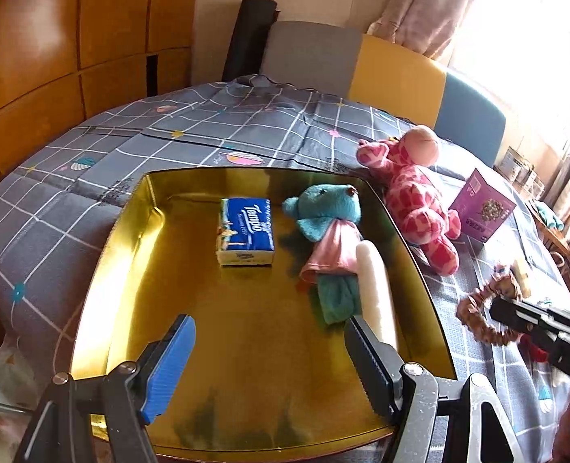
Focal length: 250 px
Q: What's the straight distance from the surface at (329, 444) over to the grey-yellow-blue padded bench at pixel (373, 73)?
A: 42.4 inches
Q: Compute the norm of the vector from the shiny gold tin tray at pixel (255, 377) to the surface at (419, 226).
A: 8.4 inches
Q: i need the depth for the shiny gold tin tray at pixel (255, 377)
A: 6.6 inches
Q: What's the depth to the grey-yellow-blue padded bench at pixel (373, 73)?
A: 31.4 inches
